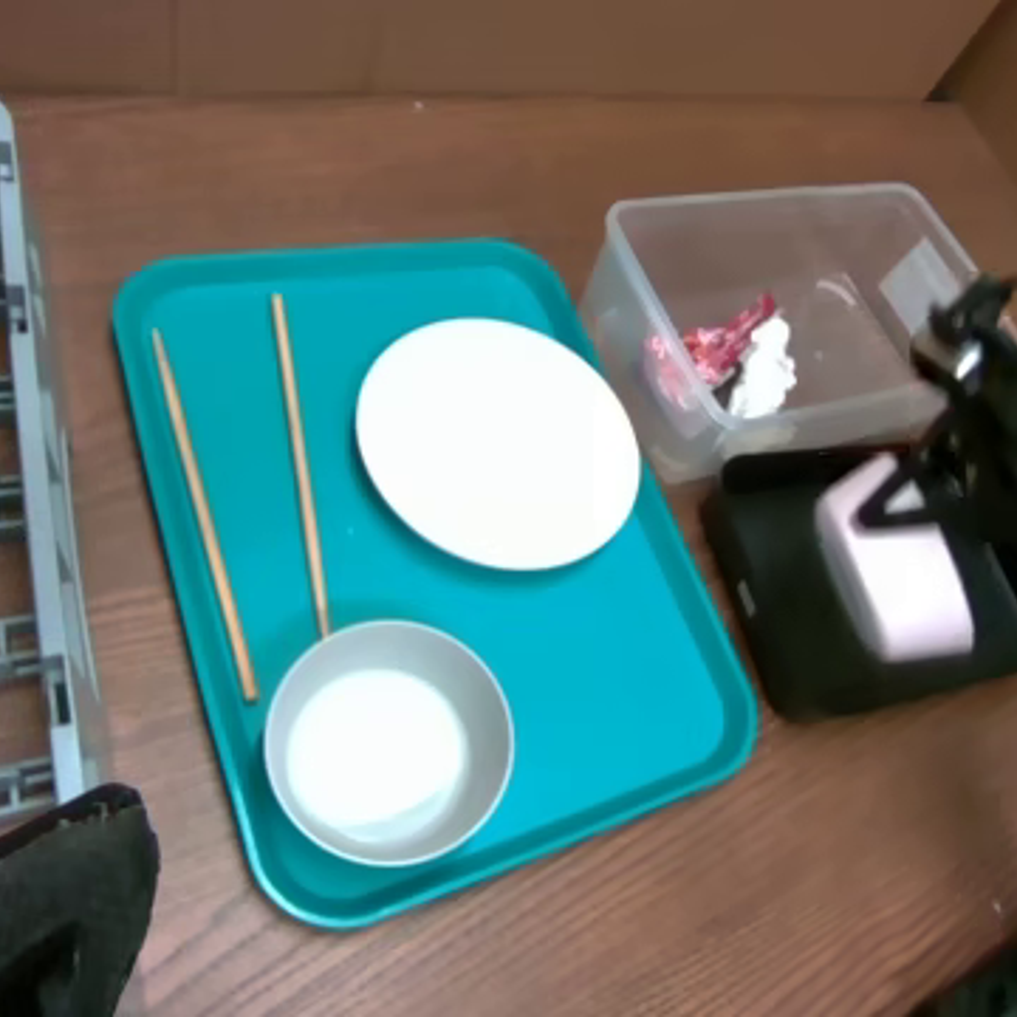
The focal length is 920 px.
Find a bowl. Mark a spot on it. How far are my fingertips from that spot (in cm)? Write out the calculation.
Where the fingertips would meet: pixel (586, 835), depth ≈ 9.5 cm
Bowl: pixel (388, 716), depth ≈ 48.9 cm
Forward = object depth − fingertip depth = 48.9 − 9.5 = 39.4 cm
Right of the fingertips ≈ -10.9 cm
Down from the fingertips ≈ 7.6 cm
Distance = √(forward² + right² + down²) = √(39.4² + (-10.9)² + 7.6²) = 41.6 cm
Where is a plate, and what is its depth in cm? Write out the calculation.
Position in the image: (495, 439)
Edges: (395, 341), (601, 547)
Size in pixels = √((601 − 395)² + (547 − 341)²) = 291 px
True size ≈ 18.4 cm
Depth = focal length × true size / size in pixels = 920 × 18.4 / 291 = 58.2 cm
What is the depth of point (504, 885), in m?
0.477
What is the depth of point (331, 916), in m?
0.432
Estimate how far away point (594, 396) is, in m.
0.629
